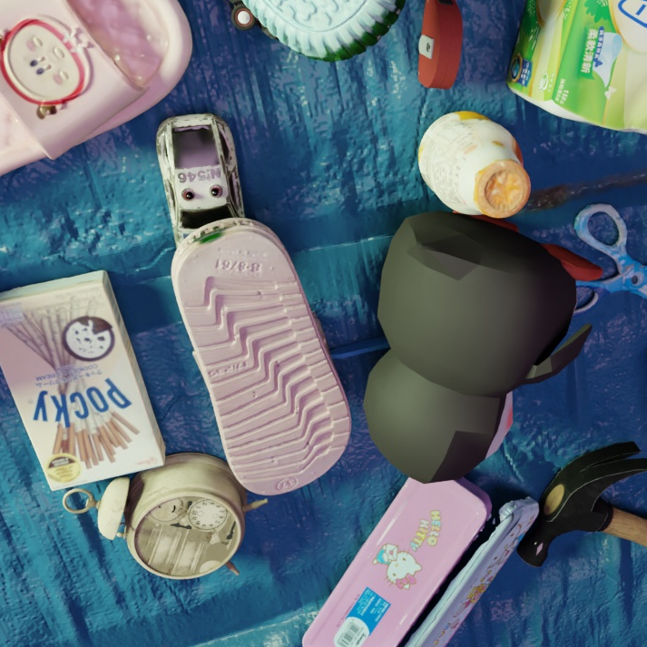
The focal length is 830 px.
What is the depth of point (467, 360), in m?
0.49
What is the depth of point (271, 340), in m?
0.56
